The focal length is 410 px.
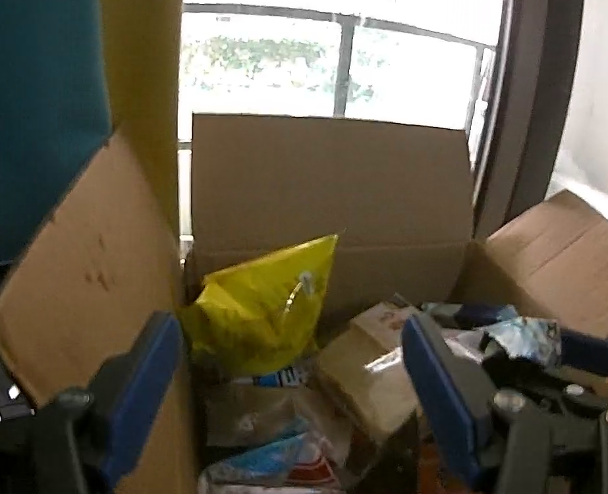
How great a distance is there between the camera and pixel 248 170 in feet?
1.056

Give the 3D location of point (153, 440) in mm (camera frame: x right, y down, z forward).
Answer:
(-58, 78, 139)

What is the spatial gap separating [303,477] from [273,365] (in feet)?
0.272

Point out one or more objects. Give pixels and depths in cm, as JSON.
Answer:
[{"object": "open cardboard box", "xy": [329, 201], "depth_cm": 34.0}, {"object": "yellow bag", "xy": [263, 306], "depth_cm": 24.3}]

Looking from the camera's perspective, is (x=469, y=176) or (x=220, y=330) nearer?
(x=220, y=330)

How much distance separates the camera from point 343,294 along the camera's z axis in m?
0.361

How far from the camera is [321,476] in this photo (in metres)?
0.206

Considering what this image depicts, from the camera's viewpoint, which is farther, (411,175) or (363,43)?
(363,43)

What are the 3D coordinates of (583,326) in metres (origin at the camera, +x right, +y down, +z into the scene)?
(0.214, 0.064, 0.251)

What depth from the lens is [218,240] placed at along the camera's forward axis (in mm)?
319

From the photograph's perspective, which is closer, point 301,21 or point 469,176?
point 469,176

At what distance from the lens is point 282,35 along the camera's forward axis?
1.578m

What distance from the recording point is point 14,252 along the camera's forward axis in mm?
200

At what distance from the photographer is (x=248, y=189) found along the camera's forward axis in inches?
12.69

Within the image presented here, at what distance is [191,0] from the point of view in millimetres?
1398

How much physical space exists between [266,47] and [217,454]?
1.697 meters

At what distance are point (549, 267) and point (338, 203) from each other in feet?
0.645

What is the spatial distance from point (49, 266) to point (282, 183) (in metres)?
0.241
